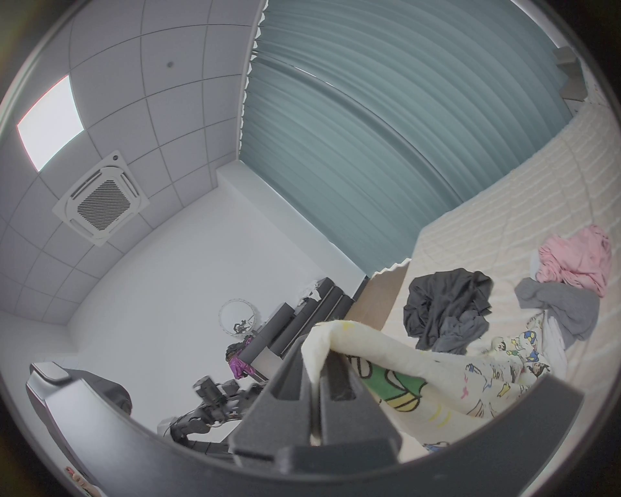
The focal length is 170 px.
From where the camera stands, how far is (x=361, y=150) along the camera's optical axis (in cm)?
137.0

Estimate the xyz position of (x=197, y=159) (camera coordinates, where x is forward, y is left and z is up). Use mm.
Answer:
(1876, 1558, 1246)

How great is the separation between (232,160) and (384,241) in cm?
269.7

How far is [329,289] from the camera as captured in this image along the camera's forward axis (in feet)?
7.415

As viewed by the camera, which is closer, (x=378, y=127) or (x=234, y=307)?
(x=378, y=127)

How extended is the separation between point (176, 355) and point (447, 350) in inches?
107.41

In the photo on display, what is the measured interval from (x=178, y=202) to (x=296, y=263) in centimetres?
211.8

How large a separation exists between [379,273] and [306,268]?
109.3 cm

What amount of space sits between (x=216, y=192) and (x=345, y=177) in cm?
222.2

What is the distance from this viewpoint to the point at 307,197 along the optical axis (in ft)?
7.336

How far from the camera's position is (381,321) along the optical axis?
4.900 ft

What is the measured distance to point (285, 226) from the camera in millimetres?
2383

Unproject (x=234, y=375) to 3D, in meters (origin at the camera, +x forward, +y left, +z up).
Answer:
(1.454, 0.821, -1.378)

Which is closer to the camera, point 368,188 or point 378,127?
point 378,127

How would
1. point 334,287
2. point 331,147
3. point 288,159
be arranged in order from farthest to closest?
point 334,287 → point 288,159 → point 331,147

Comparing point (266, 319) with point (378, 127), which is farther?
point (266, 319)

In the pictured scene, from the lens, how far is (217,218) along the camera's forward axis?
2446 millimetres

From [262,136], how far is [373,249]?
2107mm

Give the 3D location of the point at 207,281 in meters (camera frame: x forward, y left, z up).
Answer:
(2.089, 1.426, -0.450)

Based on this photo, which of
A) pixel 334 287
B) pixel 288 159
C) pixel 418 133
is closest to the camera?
pixel 418 133

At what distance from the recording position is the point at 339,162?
1599 millimetres

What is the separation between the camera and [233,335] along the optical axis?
6.320 feet

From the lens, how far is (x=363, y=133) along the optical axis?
4.105 ft
